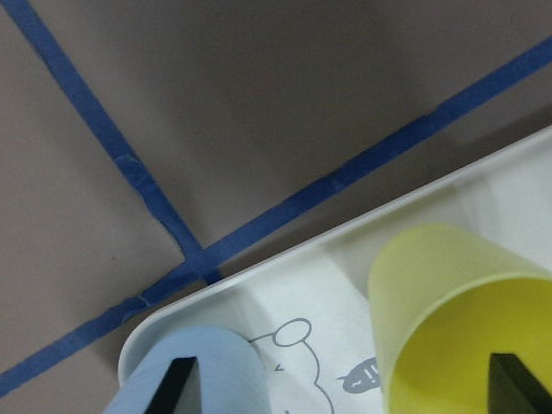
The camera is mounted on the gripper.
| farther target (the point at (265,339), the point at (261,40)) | point at (265,339) |
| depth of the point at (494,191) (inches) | 8.6 |
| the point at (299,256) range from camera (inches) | 8.9 |
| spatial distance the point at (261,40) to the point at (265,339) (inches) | 5.3 |
